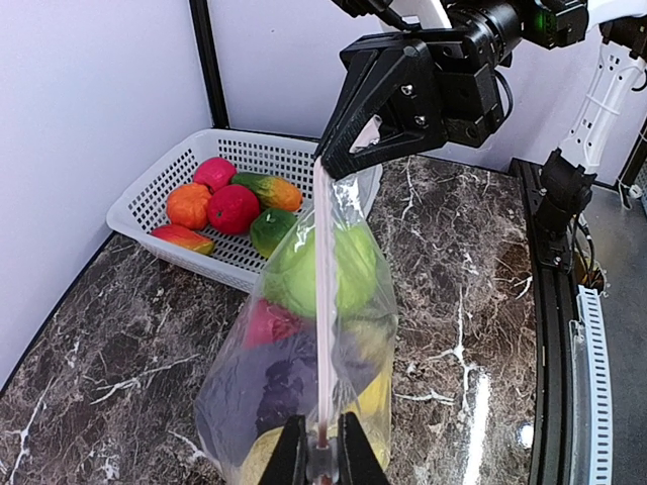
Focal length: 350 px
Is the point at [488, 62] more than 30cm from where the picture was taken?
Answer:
Nope
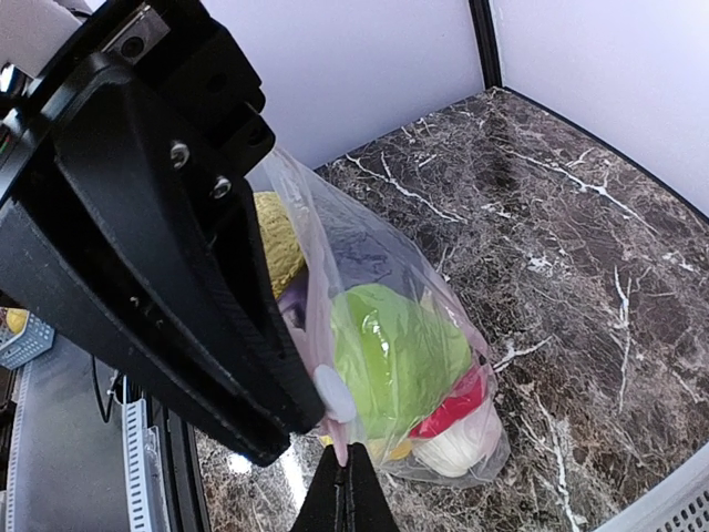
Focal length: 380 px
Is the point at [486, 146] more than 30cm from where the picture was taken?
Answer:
Yep
